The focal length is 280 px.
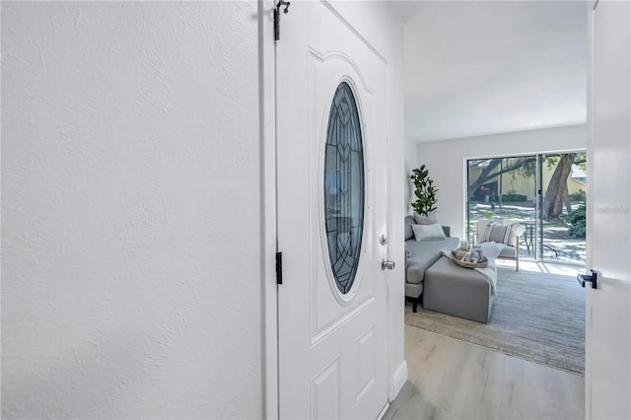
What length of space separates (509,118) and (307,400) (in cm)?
505

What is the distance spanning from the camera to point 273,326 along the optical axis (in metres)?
0.89

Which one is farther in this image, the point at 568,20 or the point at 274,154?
the point at 568,20

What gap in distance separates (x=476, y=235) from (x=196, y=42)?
20.0 feet

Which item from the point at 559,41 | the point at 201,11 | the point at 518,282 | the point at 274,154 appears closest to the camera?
the point at 201,11

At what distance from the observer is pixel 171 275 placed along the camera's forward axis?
0.64 meters

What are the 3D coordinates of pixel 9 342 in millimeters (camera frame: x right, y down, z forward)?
(-464, 201, 427)

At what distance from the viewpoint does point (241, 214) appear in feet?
2.63

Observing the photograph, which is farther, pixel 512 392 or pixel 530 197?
pixel 530 197

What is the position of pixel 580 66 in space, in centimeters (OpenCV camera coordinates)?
(248, -135, 264)

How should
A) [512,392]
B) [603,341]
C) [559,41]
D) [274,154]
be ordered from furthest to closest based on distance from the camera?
[559,41], [512,392], [603,341], [274,154]

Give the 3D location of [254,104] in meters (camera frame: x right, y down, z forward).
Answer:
(-0.18, -0.31, 0.84)

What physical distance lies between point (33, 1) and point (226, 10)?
0.43 meters

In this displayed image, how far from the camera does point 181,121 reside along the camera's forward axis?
0.66 meters

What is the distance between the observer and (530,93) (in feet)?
11.0

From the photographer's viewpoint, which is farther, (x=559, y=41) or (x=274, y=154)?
(x=559, y=41)

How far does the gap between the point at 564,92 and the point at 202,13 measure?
4.19 m

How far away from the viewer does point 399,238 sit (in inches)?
73.7

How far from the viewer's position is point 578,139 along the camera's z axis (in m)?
4.80

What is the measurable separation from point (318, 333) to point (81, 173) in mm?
921

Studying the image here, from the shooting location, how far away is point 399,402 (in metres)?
1.77

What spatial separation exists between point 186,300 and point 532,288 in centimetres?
467

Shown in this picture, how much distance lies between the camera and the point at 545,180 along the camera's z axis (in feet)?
17.2
